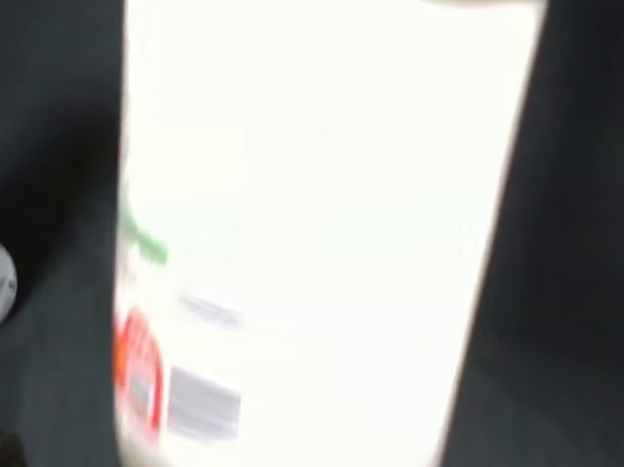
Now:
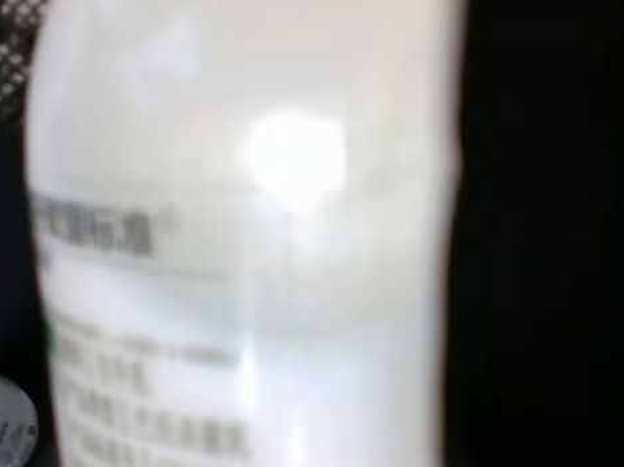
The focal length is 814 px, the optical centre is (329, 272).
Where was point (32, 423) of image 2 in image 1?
[12, 279]
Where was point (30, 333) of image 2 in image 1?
[9, 202]
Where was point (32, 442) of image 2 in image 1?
[12, 297]
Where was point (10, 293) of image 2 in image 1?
out of view
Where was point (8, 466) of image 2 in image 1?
out of view
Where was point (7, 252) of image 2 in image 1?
out of view
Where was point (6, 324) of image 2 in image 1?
out of view
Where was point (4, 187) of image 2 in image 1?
out of view
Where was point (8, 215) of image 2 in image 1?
out of view
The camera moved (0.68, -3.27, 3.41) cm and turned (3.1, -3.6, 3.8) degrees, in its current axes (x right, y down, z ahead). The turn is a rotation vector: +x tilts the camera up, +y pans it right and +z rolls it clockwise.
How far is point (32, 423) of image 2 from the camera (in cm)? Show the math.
Match in image 1: (12, 279)
Lens distortion: small
With the camera's turn undone = (12, 279) rotated by (-3.1, 3.6, -3.8) degrees = (71, 341)
Shift in y = 341 - 423 = -82 px
Pixels from centre = 341 - 272 = 69 px
Depth = (focal length × move down - pixels from centre × move ahead) / shift = (814 × (-3.27) - 69 × 3.41) / (-82) = (-2661.78 - 235.29) / (-82) = -2897.07 / (-82) = 35.3 cm
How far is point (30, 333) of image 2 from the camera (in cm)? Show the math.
Match in image 1: (9, 202)
Lens distortion: small
With the camera's turn undone = (9, 202) rotated by (-3.1, 3.6, -3.8) degrees = (65, 266)
Shift in y = 266 - 333 = -67 px
Pixels from centre = 266 - 272 = -6 px
Depth = (focal length × move down - pixels from centre × move ahead) / shift = (814 × (-3.27) - (-6) × 3.41) / (-67) = (-2661.78 - (-20.46)) / (-67) = -2641.32 / (-67) = 39.4 cm
